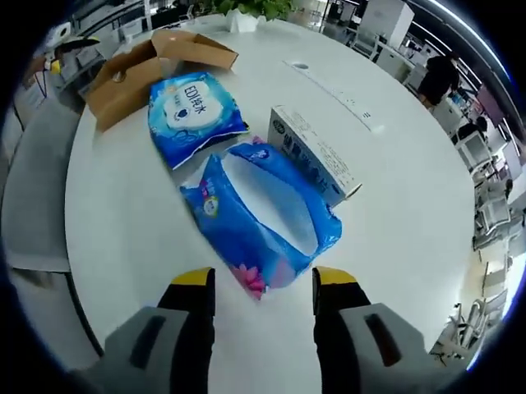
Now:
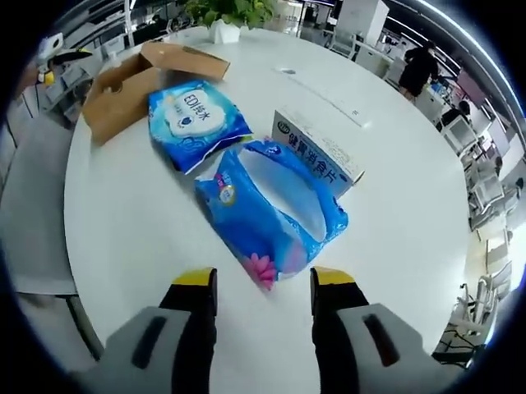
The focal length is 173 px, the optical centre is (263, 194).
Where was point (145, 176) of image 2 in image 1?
[140, 167]
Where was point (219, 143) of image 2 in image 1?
[210, 139]
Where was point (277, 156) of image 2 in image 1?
[264, 162]
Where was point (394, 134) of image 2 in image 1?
[405, 142]
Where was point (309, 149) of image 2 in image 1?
[303, 153]
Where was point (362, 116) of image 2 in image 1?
[373, 119]
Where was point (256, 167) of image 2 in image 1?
[242, 170]
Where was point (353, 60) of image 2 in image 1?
[374, 61]
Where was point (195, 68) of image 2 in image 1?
[201, 58]
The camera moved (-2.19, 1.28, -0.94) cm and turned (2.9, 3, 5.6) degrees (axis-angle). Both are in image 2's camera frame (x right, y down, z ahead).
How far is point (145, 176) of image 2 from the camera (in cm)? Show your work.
Match in image 1: (140, 167)
Lens distortion: too large to triangulate
Depth ≈ 19.3 cm
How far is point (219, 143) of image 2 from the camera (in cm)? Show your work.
Match in image 1: (210, 139)
Lens distortion: small
Without the rotation = (210, 139) rotated by (-2.9, -3, -5.6) degrees = (196, 153)
Parallax in x = 196 − 219 = -23 px
Pixels from centre = 196 − 263 = -67 px
Depth = (focal length × move right − pixels from centre × move ahead) ÷ parallax = (173 × (-2.19) − (-67) × (-0.94)) ÷ (-23) = (-378.87 − 62.98) ÷ (-23) = -441.85 ÷ (-23) = 19.2 cm
